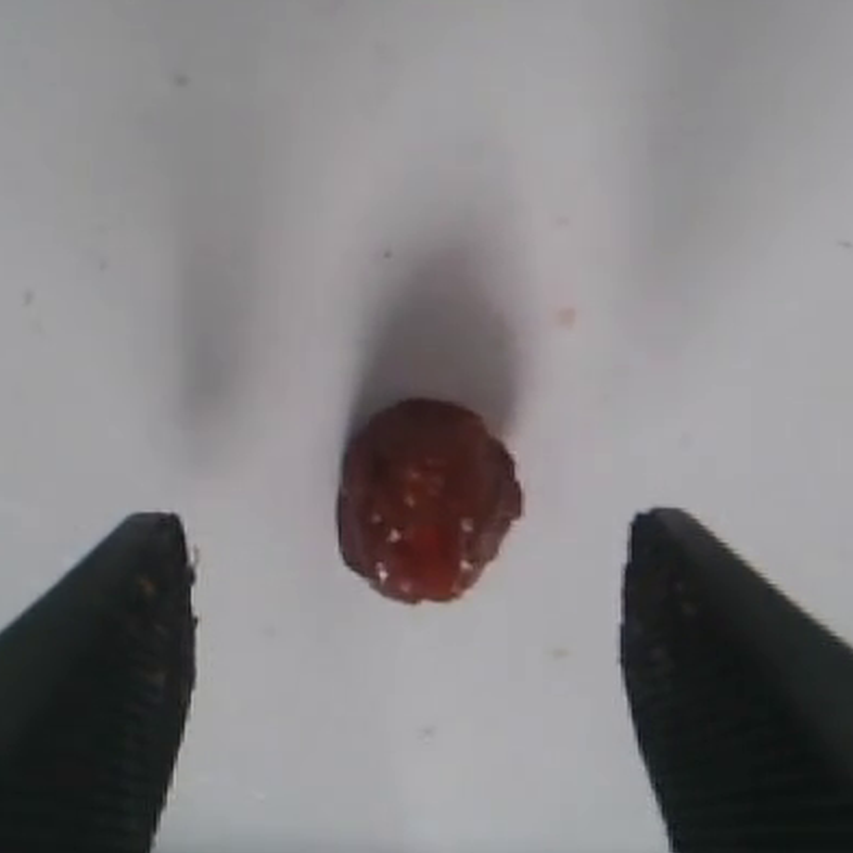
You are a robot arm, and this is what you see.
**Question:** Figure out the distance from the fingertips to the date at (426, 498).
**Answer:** 0.010m

